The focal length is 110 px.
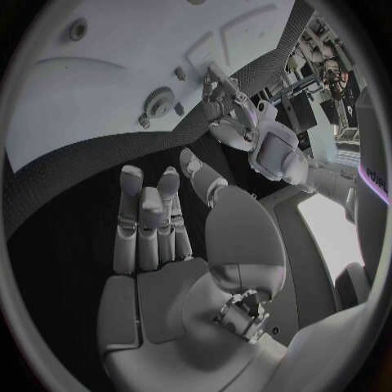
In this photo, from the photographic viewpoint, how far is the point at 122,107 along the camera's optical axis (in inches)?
5.07

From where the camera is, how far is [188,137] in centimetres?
58.7

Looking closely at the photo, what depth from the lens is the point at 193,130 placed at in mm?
533

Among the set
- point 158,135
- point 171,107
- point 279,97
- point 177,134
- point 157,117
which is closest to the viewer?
point 157,117

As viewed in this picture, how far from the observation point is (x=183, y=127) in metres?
0.408

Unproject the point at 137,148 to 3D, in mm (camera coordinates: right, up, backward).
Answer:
(-168, 116, -299)

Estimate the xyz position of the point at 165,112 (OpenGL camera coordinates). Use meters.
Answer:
(-0.053, 0.133, -0.192)

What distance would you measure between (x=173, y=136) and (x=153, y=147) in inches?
3.82

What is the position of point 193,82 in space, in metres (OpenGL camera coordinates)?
(0.000, 0.188, -0.182)

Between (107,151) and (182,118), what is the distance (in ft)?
0.764

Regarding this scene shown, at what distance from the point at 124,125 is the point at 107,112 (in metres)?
0.053

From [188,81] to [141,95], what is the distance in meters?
0.095

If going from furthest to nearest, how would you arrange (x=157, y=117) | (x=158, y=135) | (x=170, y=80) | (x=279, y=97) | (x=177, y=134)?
(x=279, y=97), (x=177, y=134), (x=158, y=135), (x=157, y=117), (x=170, y=80)

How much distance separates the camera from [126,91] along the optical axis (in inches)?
4.25

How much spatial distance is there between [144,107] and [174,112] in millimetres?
103

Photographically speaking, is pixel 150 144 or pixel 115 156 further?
pixel 150 144

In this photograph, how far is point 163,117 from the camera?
0.796 ft

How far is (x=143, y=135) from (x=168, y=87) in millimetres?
138

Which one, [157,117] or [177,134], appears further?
[177,134]

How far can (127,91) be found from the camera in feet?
0.361

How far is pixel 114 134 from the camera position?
0.169m

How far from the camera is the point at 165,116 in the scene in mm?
240

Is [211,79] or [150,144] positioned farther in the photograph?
[150,144]
